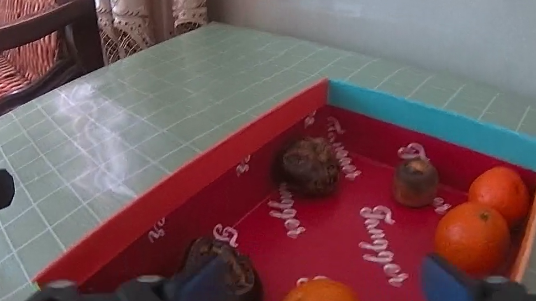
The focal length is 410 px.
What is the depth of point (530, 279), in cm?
21.6
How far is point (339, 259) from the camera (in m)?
0.233
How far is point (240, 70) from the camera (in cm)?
46.7
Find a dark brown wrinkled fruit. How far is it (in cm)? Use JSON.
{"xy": [306, 164], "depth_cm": 26.3}
